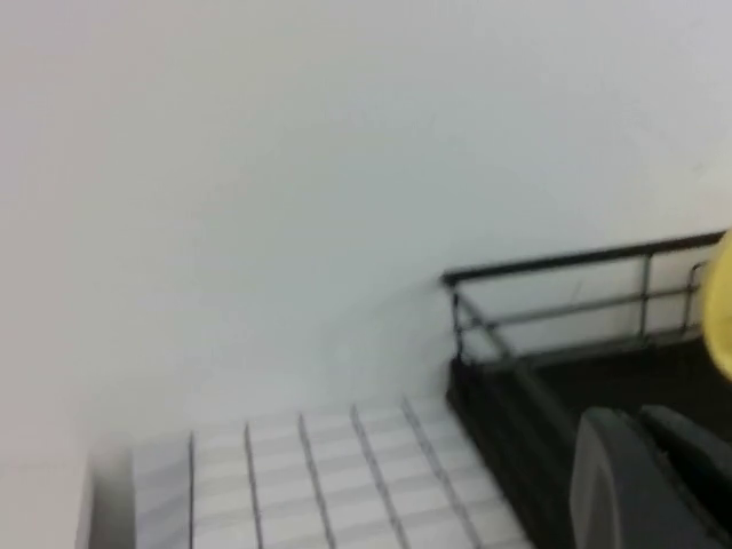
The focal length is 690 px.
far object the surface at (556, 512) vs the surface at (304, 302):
surface at (304, 302)
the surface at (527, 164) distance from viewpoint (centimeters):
58.6
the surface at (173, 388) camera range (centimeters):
59.7
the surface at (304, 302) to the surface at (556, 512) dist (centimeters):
25.7
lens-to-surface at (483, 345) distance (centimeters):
65.0
